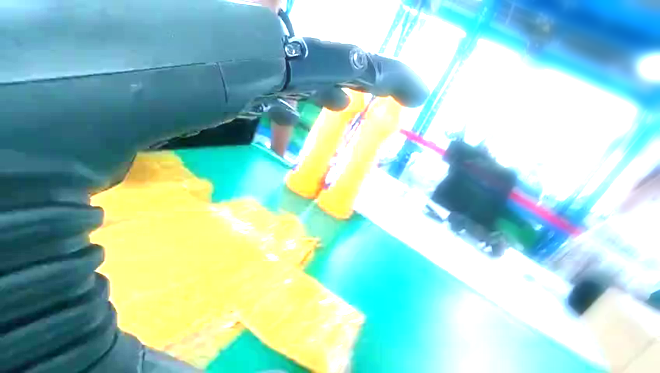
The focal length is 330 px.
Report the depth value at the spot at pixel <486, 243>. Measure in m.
0.951
